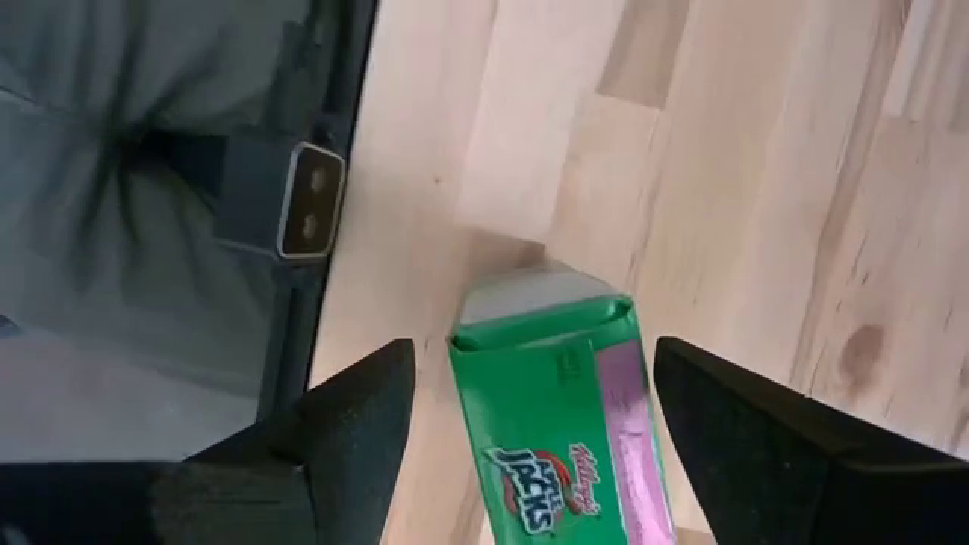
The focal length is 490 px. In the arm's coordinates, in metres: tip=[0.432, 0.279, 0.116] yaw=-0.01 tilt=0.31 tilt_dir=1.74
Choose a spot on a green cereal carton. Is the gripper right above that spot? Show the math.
Green cereal carton: pixel (547, 347)
Spot straight below the gripper: (541, 357)
Gap right in the image ≈ 0.001 m
Gap up in the image ≈ 0.003 m
Image right, in the arm's axes = (cos(yaw), sin(yaw)) = (cos(-0.01), sin(-0.01)) = (1.000, -0.010)
Image up, in the arm's axes = (-sin(yaw), cos(yaw)) = (0.010, 1.000)
Move = gap right · image right + gap up · image up = 0.001 · (1.000, -0.010) + 0.003 · (0.010, 1.000) = (0.001, 0.003) m
New position = tip + move = (0.432, 0.279) + (0.001, 0.003) = (0.433, 0.282) m
Length of the move = √(0.001² + 0.003²) = 0.003 m
Lined up (within 0.02 m)? 0.003 < 0.02, so yes
